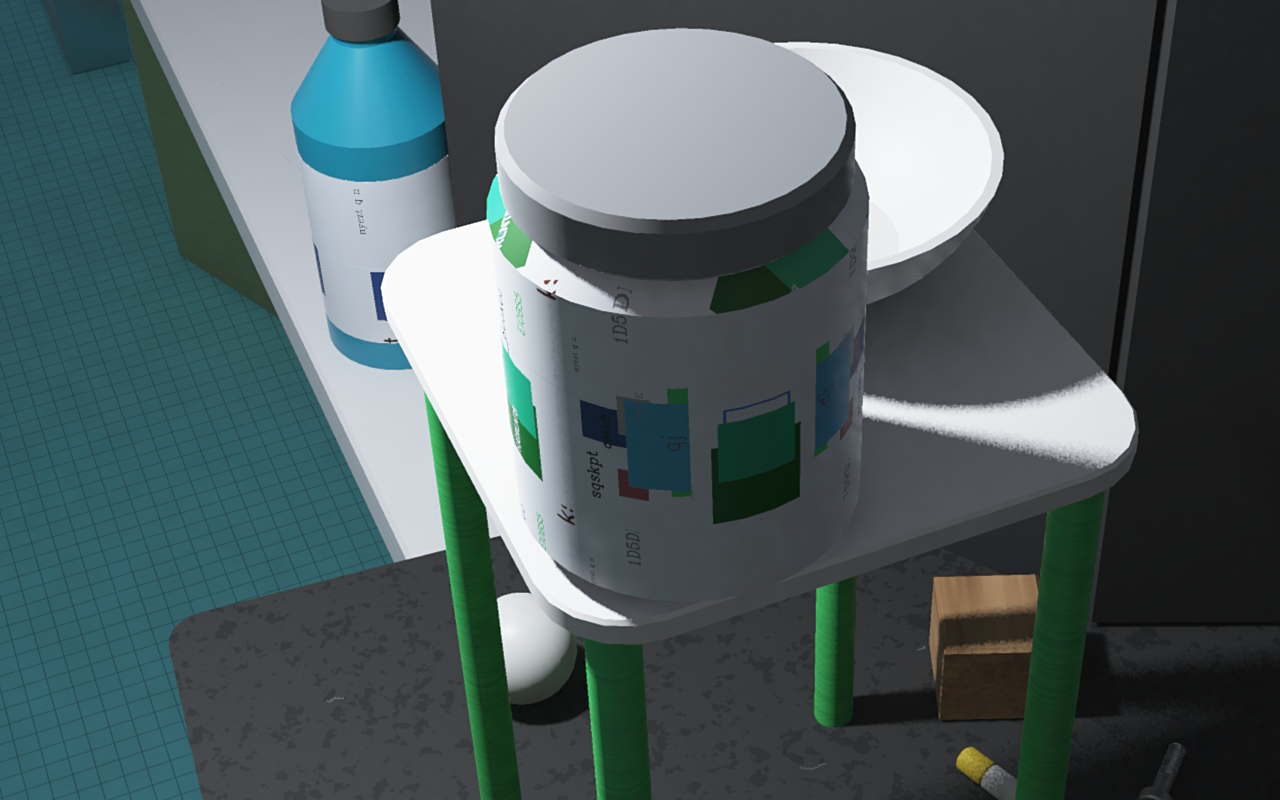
Seen from the camera, which is farther off, the bottle located at (370, 167) or the cube located at (982, 644)?
a) the cube
b) the bottle
-> b
Check if the jar located at (682, 310) is closer to camera than the bolt located at (1165, 775).
a) No
b) Yes
-> b
Please tell me the depth of the point at (1235, 385) as seen from the camera.
a) 721 millimeters
b) 414 millimeters
-> a
Along the viewing direction, how far away is the point at (167, 319)?
a) 3501 millimeters
b) 2269 millimeters
-> b
The point at (209, 380) or the point at (292, 160): which one is farther away from the camera?
a) the point at (209, 380)
b) the point at (292, 160)
-> a
Say the depth of the point at (1115, 549).
a) 773 millimeters
b) 2595 millimeters
c) 1416 millimeters
-> a
